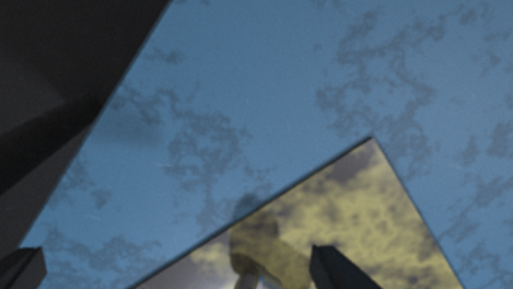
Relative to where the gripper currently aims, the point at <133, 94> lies 3.0 centimetres to the left and 4.6 centimetres up.
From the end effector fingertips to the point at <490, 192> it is 21.0 centimetres.
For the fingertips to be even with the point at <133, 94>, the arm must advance 8.7 centimetres.
